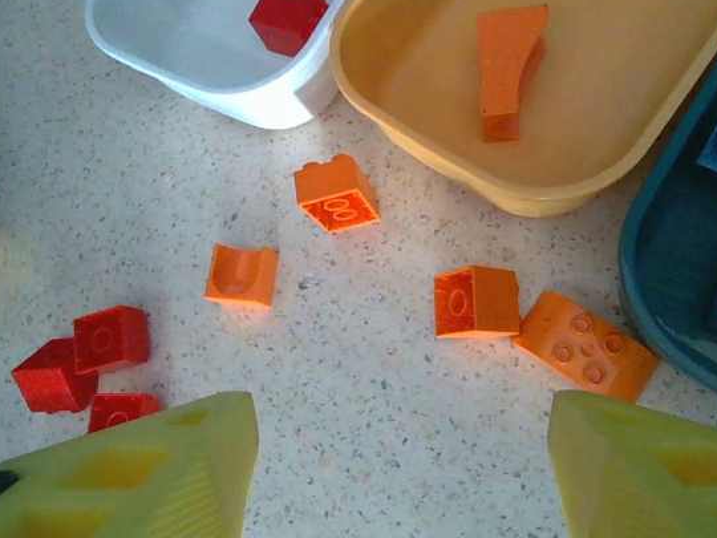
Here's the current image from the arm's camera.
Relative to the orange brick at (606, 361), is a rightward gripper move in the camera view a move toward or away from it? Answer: toward
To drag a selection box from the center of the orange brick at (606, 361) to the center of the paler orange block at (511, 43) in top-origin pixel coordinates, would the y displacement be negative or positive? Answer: negative
